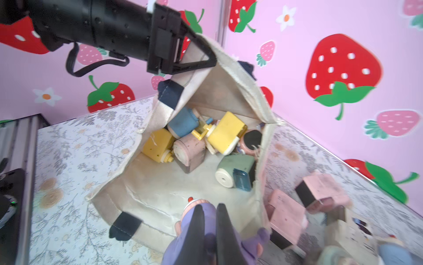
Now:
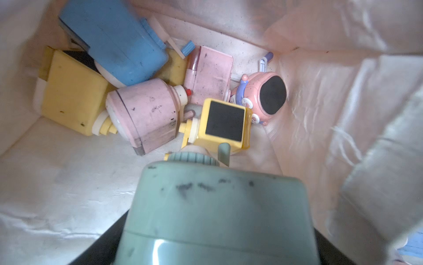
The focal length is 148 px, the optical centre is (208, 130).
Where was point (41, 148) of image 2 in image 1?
[139, 165]
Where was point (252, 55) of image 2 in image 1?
[249, 123]
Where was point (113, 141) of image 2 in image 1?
[168, 167]
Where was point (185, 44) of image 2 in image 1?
[208, 119]
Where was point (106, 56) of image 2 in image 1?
[174, 126]
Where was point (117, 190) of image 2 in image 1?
[168, 191]
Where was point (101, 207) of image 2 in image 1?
[160, 197]
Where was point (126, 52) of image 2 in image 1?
[182, 124]
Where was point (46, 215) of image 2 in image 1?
[139, 194]
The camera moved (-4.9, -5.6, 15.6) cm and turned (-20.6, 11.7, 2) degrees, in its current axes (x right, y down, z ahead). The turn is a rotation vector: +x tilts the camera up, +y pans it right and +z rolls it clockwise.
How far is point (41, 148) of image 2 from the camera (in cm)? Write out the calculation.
In image 1: (139, 165)
Lens distortion: small
Corrected for the turn = (139, 165) rotated by (20.6, -11.7, -2) degrees = (100, 115)
Shift in x = 100 − 41 = 59 px
Pixels from centre = 100 − 208 = -108 px
Depth = (focal length × move right − pixels from centre × move ahead) / shift = (148 × (-4.9) − (-108) × 15.6) / 59 = (-725.2 − (-1684.8)) / 59 = 959.6 / 59 = 16.3 cm
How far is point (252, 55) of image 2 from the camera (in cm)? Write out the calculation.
In image 1: (249, 123)
Lens distortion: small, but non-square pixels can throw off triangulation
Depth by eye ≈ 26.3 cm
